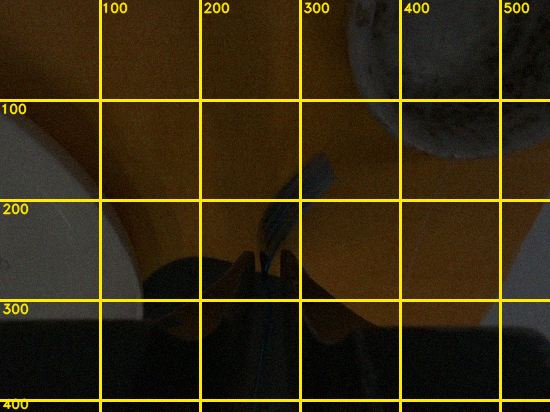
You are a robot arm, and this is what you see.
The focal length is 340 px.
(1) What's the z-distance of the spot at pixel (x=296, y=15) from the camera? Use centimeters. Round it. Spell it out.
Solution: eleven centimetres
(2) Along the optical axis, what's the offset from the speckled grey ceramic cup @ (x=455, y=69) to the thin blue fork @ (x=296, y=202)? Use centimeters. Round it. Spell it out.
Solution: three centimetres
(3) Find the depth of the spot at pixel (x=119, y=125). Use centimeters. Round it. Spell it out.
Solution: thirteen centimetres
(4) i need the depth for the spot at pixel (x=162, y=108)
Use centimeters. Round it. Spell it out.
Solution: thirteen centimetres
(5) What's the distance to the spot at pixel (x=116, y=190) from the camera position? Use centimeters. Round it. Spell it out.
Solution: fifteen centimetres
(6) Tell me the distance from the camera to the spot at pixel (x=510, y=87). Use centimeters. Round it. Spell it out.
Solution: eleven centimetres
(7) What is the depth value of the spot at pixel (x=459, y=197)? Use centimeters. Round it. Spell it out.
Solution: fourteen centimetres
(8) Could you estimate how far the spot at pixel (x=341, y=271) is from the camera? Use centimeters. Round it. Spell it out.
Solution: seventeen centimetres
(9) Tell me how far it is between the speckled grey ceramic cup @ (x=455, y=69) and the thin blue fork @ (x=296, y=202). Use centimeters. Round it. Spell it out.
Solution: eight centimetres
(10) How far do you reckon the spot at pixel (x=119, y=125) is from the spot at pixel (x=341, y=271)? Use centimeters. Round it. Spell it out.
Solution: twelve centimetres
